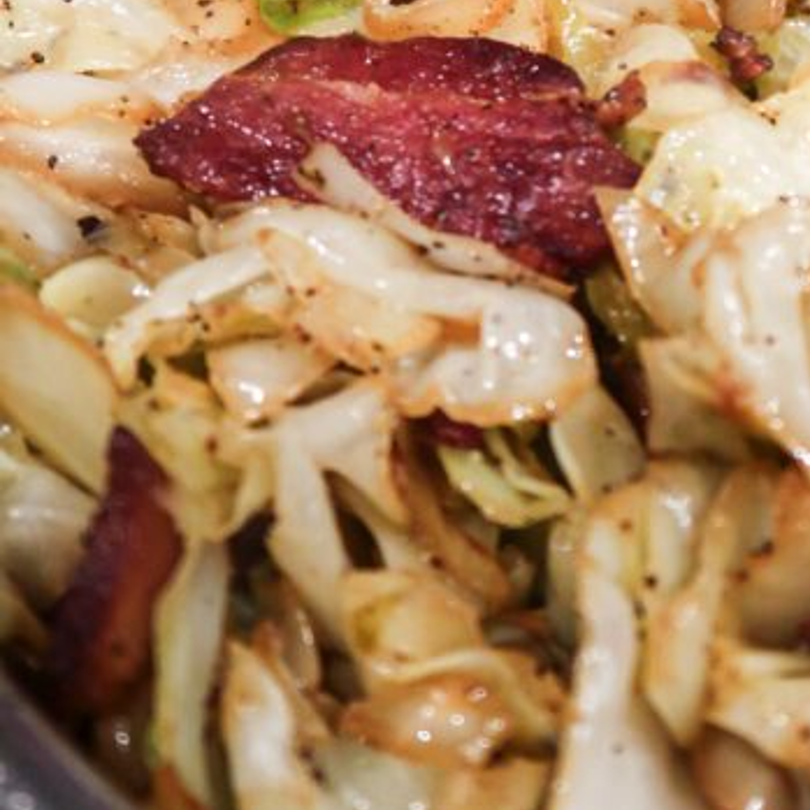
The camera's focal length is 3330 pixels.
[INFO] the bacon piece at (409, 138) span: 0.052 metres
